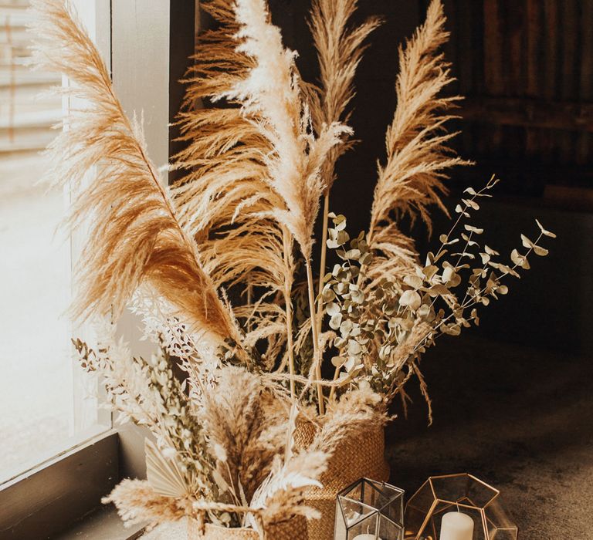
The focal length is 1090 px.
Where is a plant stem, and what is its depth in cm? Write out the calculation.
Location: (288, 308)
Edge pixels: (285, 227), (291, 396)
Size in pixels = √((291 − 285)² + (396 − 227)²) = 169 px
Real size ≈ 36.3 cm
Depth = focal length × real size / size in pixels = 1090 × 36.3 / 169 = 234.1 cm
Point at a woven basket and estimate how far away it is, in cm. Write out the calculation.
Location: (249, 534)
Edge pixels: (188, 532), (306, 531)
Size in pixels = √((306 − 188)² + (532 − 531)²) = 118 px
Real size ≈ 20.7 cm
Depth = focal length × real size / size in pixels = 1090 × 20.7 / 118 = 191.2 cm
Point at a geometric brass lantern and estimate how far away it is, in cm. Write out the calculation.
Location: (457, 501)
Edge pixels: (405, 505), (506, 512)
Size in pixels = √((506 − 405)² + (512 − 505)²) = 101 px
Real size ≈ 19.9 cm
Depth = focal length × real size / size in pixels = 1090 × 19.9 / 101 = 214.8 cm
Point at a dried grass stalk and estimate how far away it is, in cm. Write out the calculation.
Location: (244, 429)
Edge pixels: (235, 367), (250, 498)
Size in pixels = √((250 − 235)² + (498 − 367)²) = 132 px
Real size ≈ 22.5 cm
Depth = focal length × real size / size in pixels = 1090 × 22.5 / 132 = 185.8 cm
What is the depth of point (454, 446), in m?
2.95
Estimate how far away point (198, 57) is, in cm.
232.3
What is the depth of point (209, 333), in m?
2.21
